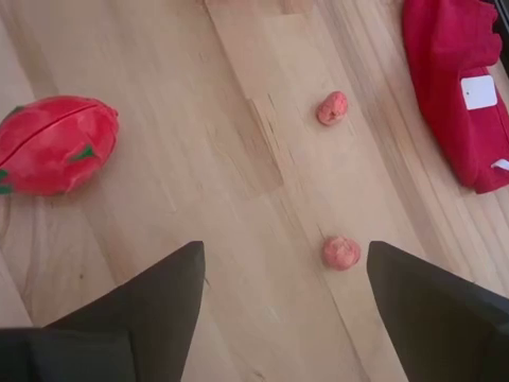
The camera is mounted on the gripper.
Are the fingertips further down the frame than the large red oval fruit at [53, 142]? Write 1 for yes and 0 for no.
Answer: 1
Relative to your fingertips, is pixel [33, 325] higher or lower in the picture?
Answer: lower
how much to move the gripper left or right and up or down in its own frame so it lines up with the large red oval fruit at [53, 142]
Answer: left by 111 millimeters / up by 20 millimeters
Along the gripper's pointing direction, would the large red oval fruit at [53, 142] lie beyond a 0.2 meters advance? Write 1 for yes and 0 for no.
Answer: 0
